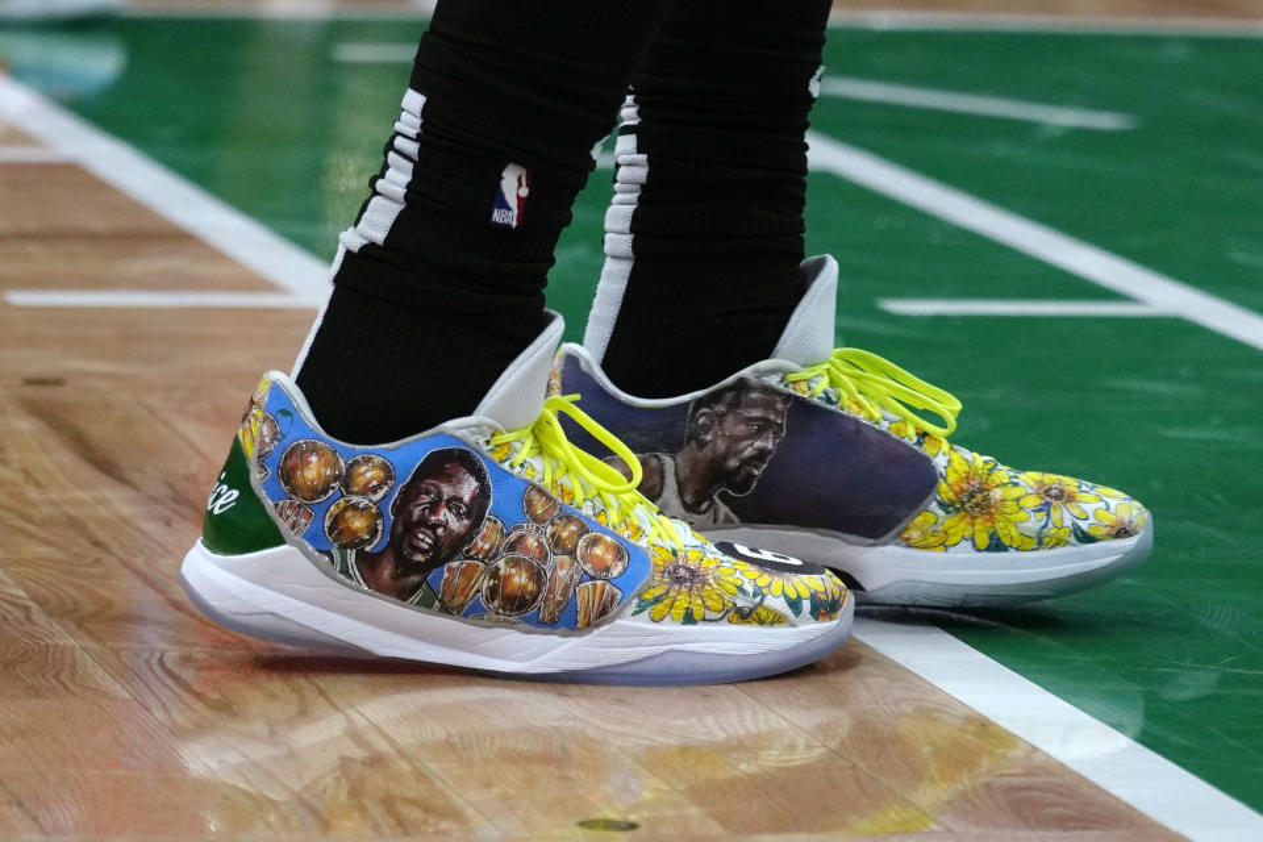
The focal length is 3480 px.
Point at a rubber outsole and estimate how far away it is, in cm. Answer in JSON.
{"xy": [480, 646], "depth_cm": 164.5}
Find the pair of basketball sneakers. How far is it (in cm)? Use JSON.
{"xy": [629, 521], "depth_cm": 167.0}
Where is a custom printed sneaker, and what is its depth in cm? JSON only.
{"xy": [491, 549], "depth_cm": 163.0}
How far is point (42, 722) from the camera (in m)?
1.562
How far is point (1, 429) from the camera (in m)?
2.104
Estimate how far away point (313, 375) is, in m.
1.627
